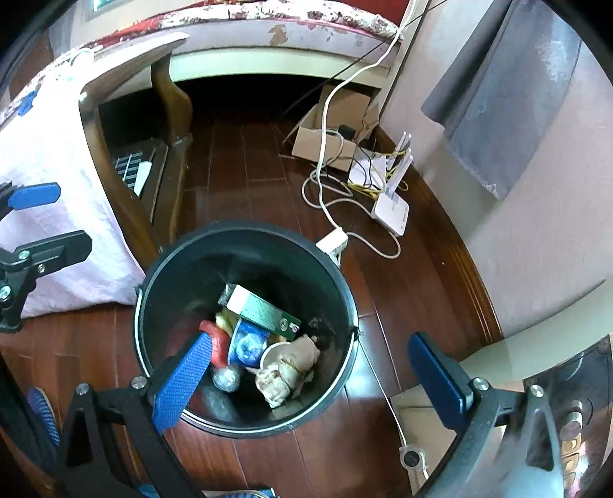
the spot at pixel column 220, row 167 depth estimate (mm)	661
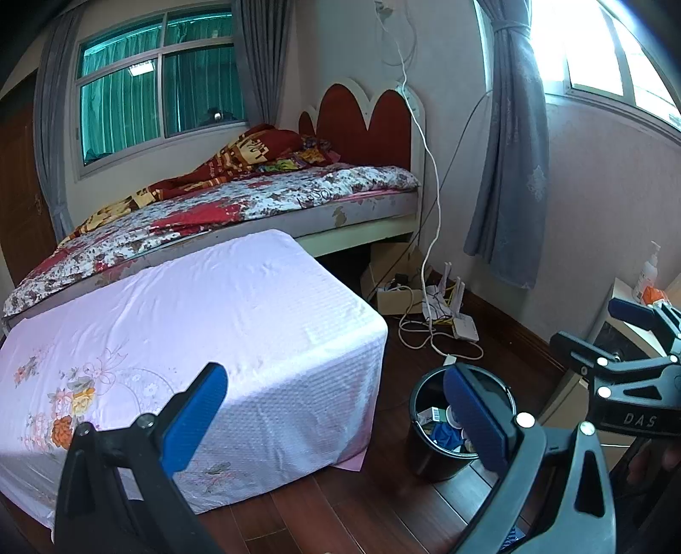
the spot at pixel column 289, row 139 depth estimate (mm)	1449
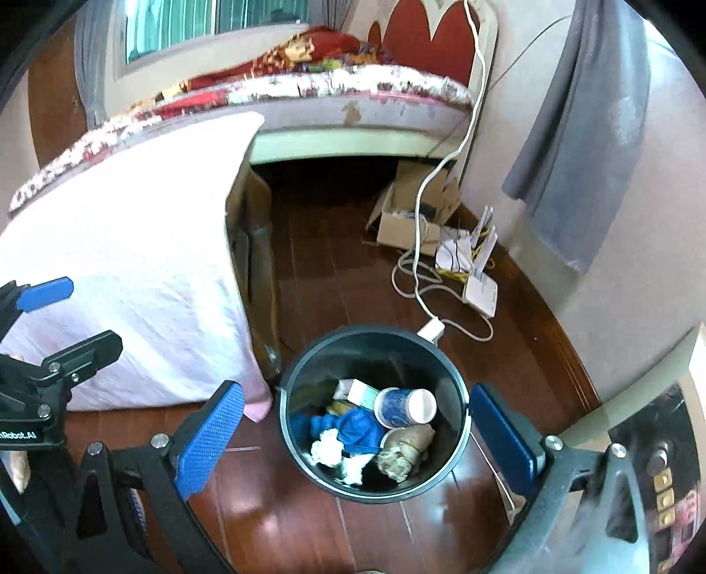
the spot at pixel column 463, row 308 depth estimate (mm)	733
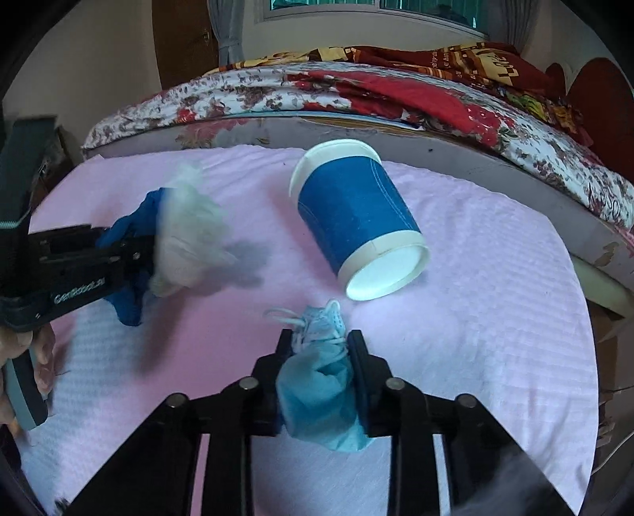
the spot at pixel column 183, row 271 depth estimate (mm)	133
